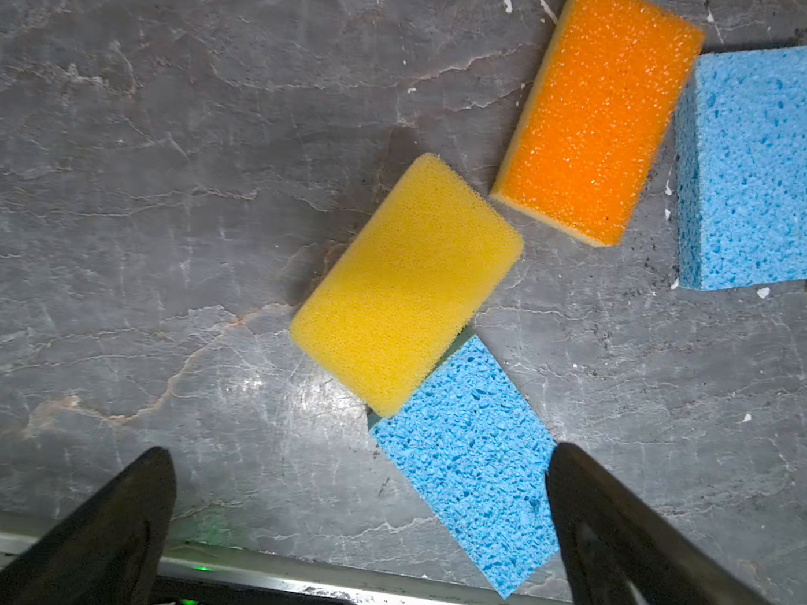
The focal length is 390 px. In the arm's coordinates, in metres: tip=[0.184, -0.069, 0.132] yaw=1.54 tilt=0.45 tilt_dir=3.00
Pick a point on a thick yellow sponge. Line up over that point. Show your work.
Thick yellow sponge: pixel (435, 251)
Going straight down, the gripper lands at: (348, 357)
Error right in the picture ≈ 0.044 m
Error up in the picture ≈ 0.049 m
Picture right, in the arm's axes = (cos(yaw), sin(yaw)) = (cos(1.54), sin(1.54)) = (0.031, 1.000)
Picture up, in the arm's axes = (-sin(yaw), cos(yaw)) = (-1.000, 0.031)
Move = error right * picture right + error up * picture up = 0.044 * (0.031, 1.000) + 0.049 * (-1.000, 0.031) = (-0.048, 0.046) m
Target = tip + move = (0.184, -0.069) + (-0.048, 0.046) = (0.136, -0.023) m
Distance to move = sqrt((-0.048)^2 + 0.046^2) = 0.066 m
Lined up already (within 0.02 m)? 0.066 >= 0.02, so no
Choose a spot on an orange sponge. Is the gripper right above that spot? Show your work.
Orange sponge: pixel (624, 51)
Going straight down, the gripper lands at: (348, 357)
Error right in the picture ≈ 0.143 m
Error up in the picture ≈ 0.145 m
Picture right, in the arm's axes = (cos(yaw), sin(yaw)) = (cos(1.54), sin(1.54)) = (0.031, 1.000)
Picture up, in the arm's axes = (-sin(yaw), cos(yaw)) = (-1.000, 0.031)
Move = error right * picture right + error up * picture up = 0.143 * (0.031, 1.000) + 0.145 * (-1.000, 0.031) = (-0.141, 0.147) m
Target = tip + move = (0.184, -0.069) + (-0.141, 0.147) = (0.043, 0.078) m
Distance to move = sqrt((-0.141)^2 + 0.147^2) = 0.204 m
Lined up (within 0.02 m)? 0.204 >= 0.02, so no
